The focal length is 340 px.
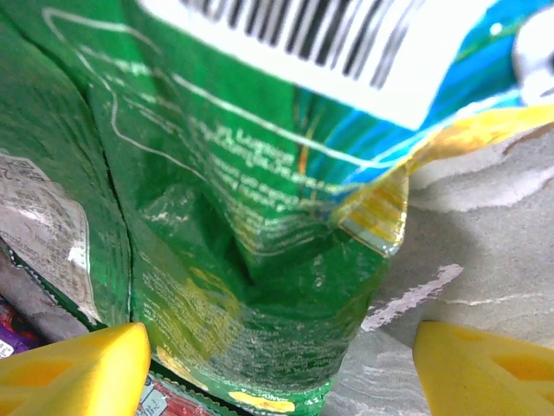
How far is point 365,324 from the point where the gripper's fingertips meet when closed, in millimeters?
26

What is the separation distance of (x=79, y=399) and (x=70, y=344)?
0.017 m

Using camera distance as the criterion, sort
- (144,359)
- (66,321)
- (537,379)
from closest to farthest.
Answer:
(537,379) → (144,359) → (66,321)

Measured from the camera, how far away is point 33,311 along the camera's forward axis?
233 mm

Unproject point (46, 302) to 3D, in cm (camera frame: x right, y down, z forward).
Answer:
(-14.9, 6.1, 21.5)

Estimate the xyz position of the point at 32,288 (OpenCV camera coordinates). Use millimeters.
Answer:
(-157, 51, 214)

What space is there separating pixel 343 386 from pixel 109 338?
3.13 inches

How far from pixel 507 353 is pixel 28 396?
93 millimetres

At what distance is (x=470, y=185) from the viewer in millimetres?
71

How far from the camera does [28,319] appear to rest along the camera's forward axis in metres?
0.245

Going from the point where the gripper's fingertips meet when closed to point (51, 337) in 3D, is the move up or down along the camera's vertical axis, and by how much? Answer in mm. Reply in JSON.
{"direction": "down", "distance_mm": 57}

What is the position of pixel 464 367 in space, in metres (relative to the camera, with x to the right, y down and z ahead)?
(0.039, 0.033, 0.070)

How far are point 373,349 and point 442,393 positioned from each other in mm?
26

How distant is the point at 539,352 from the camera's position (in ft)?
0.230

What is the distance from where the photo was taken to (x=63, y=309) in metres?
0.206

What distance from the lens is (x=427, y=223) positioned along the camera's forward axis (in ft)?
0.257

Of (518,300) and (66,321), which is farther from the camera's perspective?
(66,321)

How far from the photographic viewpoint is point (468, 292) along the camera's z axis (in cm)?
8.2

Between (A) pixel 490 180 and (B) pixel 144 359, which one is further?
(B) pixel 144 359

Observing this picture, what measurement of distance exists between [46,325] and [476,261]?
0.268 meters

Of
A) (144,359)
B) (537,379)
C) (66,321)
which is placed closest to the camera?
(537,379)

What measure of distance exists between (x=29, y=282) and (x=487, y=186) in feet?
0.829

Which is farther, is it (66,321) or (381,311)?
(66,321)

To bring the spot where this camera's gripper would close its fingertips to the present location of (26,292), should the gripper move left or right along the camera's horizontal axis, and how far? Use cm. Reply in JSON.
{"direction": "left", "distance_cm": 16.9}

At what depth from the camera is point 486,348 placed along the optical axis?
71 mm

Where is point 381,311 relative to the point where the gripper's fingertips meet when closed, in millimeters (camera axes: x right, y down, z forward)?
(28, -6, 3)

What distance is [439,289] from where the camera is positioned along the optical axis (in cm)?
8.5
